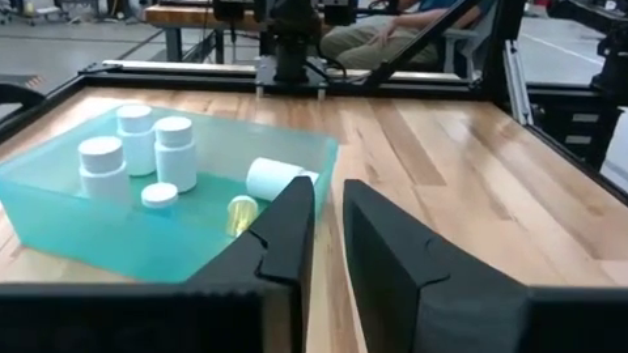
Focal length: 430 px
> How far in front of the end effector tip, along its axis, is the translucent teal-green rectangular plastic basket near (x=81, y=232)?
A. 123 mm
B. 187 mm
B
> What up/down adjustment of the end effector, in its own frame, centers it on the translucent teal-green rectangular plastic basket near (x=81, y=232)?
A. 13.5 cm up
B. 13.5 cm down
B
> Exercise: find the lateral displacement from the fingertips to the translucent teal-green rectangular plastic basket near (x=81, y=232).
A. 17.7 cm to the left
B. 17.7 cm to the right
A
